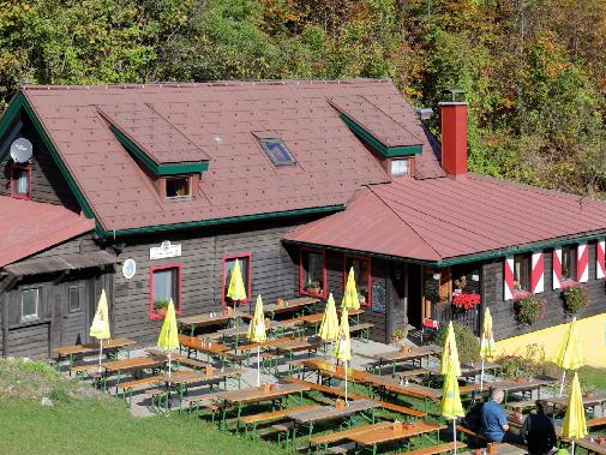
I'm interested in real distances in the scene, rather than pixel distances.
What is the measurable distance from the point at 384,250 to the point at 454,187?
16.2ft

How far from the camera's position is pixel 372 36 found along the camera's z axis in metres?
41.6

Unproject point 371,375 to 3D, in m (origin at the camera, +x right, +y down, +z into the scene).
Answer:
(1.26, 2.70, 20.41)

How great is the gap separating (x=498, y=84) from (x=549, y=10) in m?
4.90

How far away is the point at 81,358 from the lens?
22822 millimetres

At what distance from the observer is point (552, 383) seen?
20645mm

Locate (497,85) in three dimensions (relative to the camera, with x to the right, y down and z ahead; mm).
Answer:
(7457, -5431, 42337)

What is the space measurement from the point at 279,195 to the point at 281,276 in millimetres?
1964

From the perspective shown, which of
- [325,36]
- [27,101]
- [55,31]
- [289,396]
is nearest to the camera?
[289,396]

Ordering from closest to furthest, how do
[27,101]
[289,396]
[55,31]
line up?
[289,396]
[27,101]
[55,31]

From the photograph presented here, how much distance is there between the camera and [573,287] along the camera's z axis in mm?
26971

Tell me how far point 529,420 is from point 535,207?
38.0 ft

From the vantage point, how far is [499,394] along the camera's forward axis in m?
18.2

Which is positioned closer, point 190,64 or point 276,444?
point 276,444

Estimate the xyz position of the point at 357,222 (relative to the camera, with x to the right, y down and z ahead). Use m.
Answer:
(1.28, -0.12, 26.35)

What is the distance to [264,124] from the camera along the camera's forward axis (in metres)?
28.2

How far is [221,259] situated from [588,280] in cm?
932

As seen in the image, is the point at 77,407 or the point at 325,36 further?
the point at 325,36

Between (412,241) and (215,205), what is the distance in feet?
14.8

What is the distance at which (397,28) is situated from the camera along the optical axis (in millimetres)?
42784

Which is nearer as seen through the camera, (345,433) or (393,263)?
(345,433)

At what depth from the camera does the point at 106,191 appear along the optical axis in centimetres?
2393

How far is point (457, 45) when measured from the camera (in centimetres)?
4103
